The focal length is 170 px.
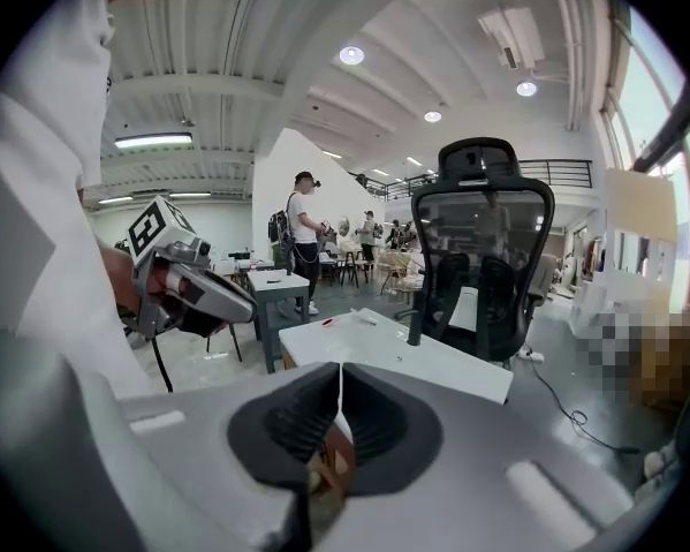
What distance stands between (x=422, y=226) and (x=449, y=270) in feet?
0.700

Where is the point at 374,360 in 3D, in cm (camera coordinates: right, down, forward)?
(8.5, 23.6, 45.6)

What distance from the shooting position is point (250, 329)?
199.5cm

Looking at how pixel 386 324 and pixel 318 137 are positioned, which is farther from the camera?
pixel 318 137

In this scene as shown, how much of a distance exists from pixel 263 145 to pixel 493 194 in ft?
10.790

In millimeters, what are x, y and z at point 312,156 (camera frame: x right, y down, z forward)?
(-735, -2783, 3535)

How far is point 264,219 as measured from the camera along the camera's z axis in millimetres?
2990

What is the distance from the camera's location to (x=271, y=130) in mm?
1956

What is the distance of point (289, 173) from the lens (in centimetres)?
314.4

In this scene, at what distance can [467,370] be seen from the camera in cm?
37.5

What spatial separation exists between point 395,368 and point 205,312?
0.440 metres

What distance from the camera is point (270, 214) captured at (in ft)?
9.990

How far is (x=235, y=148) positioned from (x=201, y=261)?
388.2 cm

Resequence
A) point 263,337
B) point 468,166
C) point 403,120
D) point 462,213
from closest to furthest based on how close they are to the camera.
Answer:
point 468,166 → point 462,213 → point 263,337 → point 403,120

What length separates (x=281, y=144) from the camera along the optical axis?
293.8cm

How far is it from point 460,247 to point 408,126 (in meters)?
5.709

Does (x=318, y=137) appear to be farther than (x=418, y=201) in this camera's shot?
Yes

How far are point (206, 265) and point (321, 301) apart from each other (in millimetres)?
2298

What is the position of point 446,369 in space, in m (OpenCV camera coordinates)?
(0.271, 0.247, 0.393)

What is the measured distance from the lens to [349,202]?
431.8cm

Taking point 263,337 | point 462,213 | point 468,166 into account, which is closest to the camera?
point 468,166

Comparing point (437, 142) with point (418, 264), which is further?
point (437, 142)

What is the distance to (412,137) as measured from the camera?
4.224 meters
